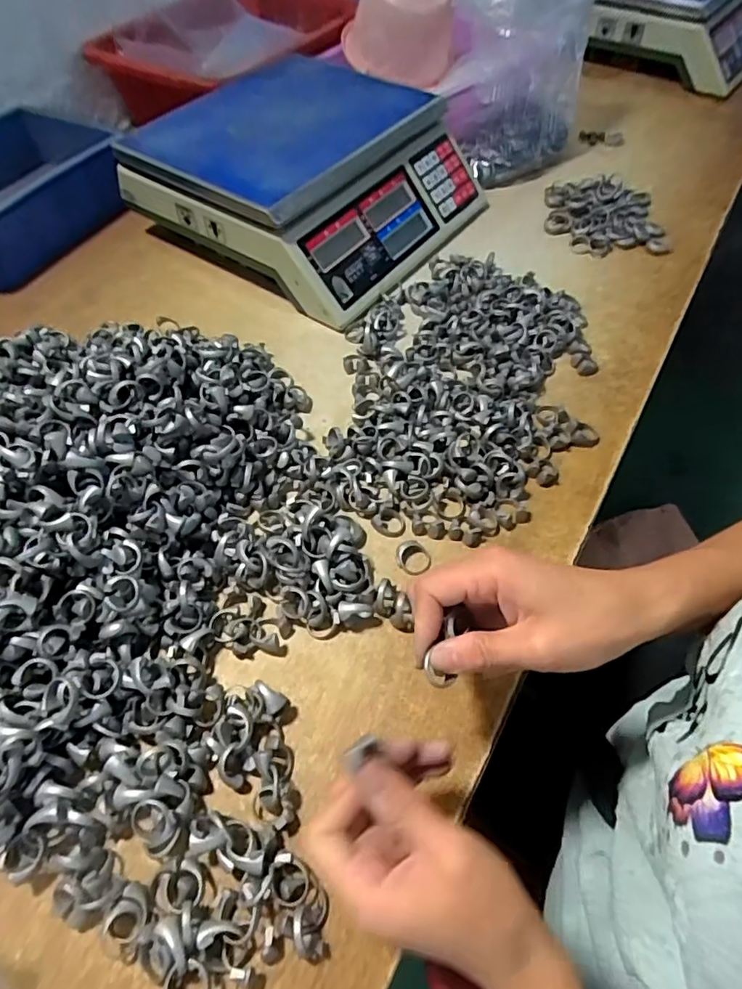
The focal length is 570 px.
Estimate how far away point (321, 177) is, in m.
0.57
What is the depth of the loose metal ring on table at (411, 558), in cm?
41.0
